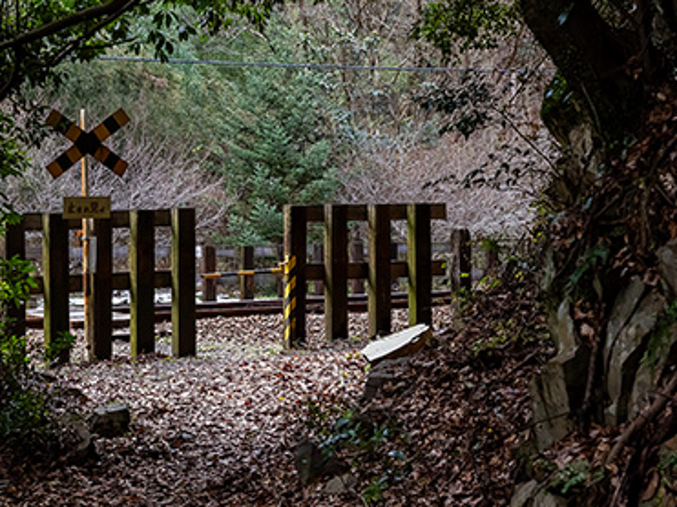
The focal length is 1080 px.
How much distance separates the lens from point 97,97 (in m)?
25.7

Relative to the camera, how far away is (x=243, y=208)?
2638 cm

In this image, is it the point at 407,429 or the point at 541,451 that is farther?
the point at 407,429

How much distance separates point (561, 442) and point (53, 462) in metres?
3.66

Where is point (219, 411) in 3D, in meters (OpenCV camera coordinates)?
(-0.96, 1.27, 8.73)

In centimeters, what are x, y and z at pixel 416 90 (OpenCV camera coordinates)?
(179, -374, 2481)

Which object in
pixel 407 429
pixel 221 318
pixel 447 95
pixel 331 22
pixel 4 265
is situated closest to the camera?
pixel 407 429

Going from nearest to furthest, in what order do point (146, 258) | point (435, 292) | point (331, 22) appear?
point (146, 258)
point (435, 292)
point (331, 22)

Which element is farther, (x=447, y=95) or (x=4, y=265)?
(x=447, y=95)

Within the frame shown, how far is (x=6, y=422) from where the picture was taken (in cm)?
693

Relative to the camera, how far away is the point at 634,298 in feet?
14.8

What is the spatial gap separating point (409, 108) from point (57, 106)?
8530 millimetres

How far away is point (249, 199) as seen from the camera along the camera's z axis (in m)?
26.2

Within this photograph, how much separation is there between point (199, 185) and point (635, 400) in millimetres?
22083

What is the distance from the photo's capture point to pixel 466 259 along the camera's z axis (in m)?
12.1

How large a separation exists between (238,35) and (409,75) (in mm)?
4417

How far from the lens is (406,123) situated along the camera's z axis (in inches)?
1005

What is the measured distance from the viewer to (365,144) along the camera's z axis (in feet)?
83.6

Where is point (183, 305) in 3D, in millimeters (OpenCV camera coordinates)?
(-1608, 540, 11161)

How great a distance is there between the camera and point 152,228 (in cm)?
1129

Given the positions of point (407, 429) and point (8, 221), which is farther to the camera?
point (8, 221)

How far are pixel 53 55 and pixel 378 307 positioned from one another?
20.2ft

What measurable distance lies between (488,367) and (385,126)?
20.5 m
